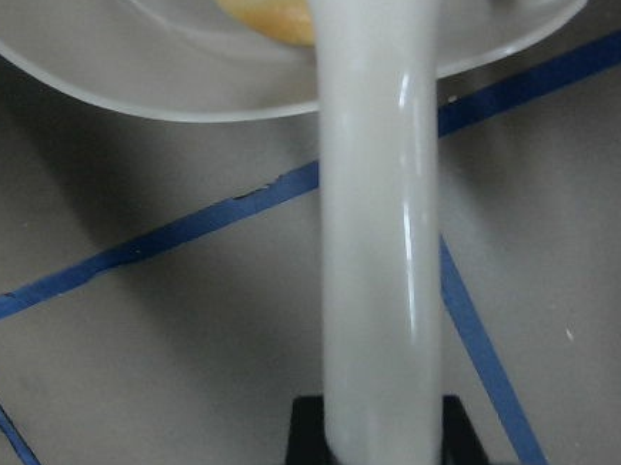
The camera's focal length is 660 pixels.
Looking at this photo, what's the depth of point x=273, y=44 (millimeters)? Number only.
219
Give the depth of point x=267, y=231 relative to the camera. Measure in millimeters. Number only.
253
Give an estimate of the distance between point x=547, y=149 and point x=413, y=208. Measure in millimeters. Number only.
114
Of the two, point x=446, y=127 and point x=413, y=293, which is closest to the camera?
point x=413, y=293
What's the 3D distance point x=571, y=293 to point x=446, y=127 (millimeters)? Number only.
73
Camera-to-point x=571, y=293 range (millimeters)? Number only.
231
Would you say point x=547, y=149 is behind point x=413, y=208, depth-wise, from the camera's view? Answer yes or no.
yes
